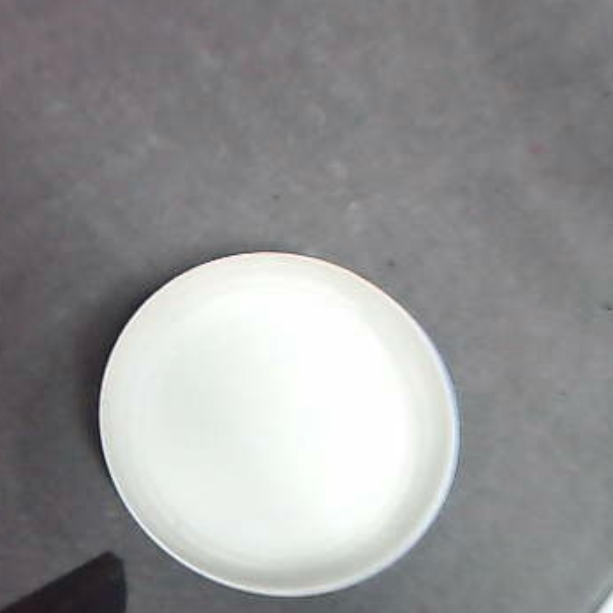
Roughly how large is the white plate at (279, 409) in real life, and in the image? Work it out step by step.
True size: about 20.7 cm
Edges: (151, 297), (404, 550)
Apparent size = sqrt((404 - 151)^2 + (550 - 297)^2) = 358 px
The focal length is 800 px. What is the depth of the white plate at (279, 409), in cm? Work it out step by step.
Distance from the camera = focal length * true size / apparent size = 800 * 20.7 / 358 = 46.3 cm
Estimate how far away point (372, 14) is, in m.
0.600
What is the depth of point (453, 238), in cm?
56.5
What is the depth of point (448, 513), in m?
0.502
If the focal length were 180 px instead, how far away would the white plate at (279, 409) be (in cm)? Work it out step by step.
Distance from the camera = focal length * true size / apparent size = 180 * 20.7 / 358 = 10.4 cm
